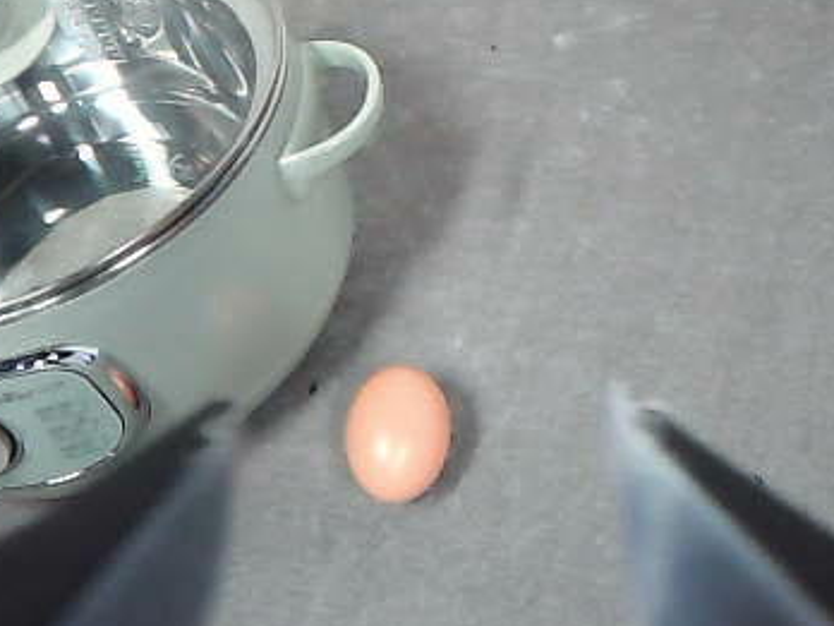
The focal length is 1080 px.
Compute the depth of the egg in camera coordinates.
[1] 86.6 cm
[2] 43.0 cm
2
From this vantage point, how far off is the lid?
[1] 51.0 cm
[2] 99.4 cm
1
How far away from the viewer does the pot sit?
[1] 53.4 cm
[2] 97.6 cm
1
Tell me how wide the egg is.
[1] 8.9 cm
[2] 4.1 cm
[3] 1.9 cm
2
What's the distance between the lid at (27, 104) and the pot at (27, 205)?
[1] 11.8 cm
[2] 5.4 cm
2
